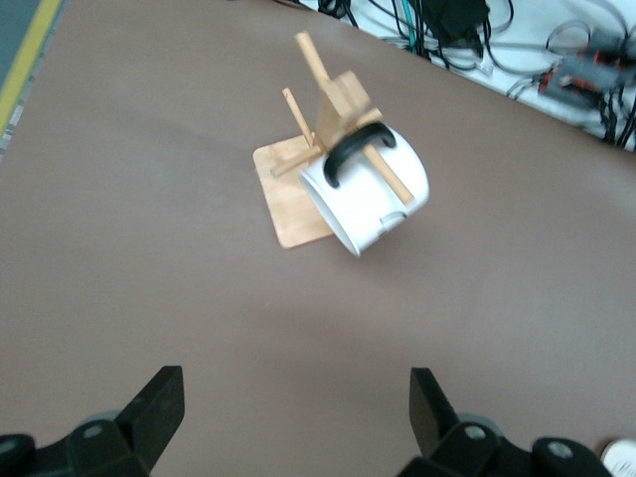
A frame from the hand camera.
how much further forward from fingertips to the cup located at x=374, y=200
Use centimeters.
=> 16.9 cm
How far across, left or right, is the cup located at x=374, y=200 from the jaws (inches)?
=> 2.2 in right
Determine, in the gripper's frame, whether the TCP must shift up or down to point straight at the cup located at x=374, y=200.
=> up
